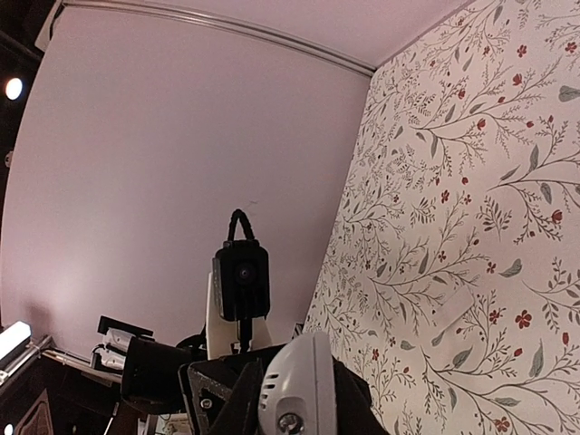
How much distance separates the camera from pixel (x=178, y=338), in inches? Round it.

Roughly 30 in.

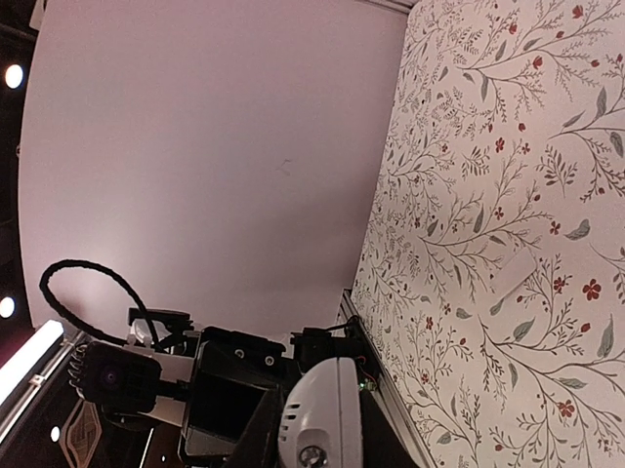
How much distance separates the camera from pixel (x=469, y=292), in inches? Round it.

Roughly 14 in.

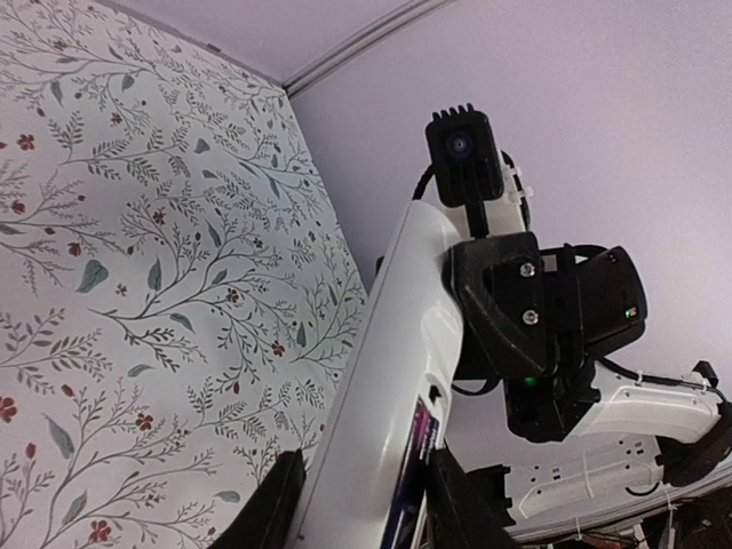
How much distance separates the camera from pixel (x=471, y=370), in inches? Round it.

Roughly 7 in.

